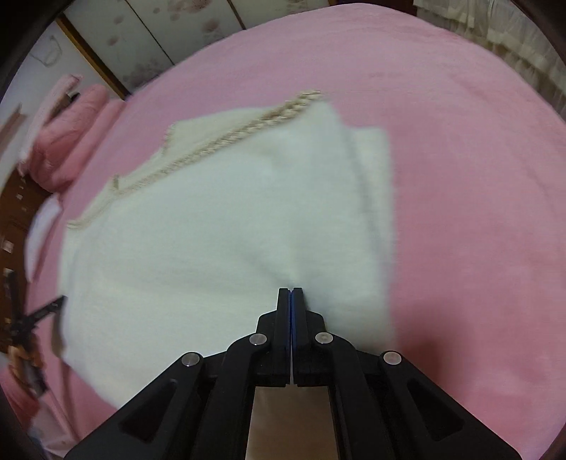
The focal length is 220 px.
Which is at less depth: pixel column 248, row 297 or pixel column 261, row 372? Use a full sentence.
Between pixel column 261, row 372 and pixel column 248, row 297, the nearer to the camera turns out to be pixel column 261, row 372.

Which is at less depth: pixel column 213, row 295 or pixel column 375, row 366? Use a full sentence.
Between pixel column 375, row 366 and pixel column 213, row 295, the nearer to the camera turns out to be pixel column 375, row 366.

Which is at less depth: pixel column 209, row 361 or pixel column 401, row 112? Use a full sentence.
Between pixel column 401, row 112 and pixel column 209, row 361, the nearer to the camera turns out to be pixel column 209, row 361.

